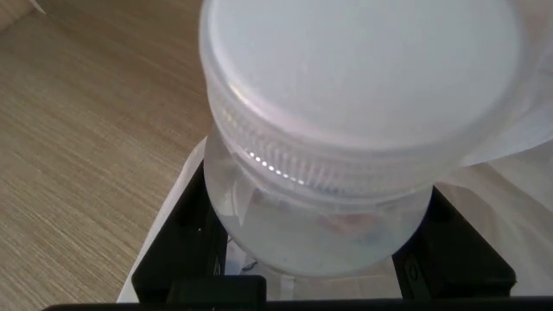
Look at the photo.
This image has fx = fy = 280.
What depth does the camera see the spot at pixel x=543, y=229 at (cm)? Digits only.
20.0
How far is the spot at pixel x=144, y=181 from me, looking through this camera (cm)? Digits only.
20.9
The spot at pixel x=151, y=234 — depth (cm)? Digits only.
19.2
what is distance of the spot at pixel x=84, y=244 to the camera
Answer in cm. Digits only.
19.0
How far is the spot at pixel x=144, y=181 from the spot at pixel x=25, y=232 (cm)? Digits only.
8.5
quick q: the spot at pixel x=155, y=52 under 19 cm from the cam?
No.
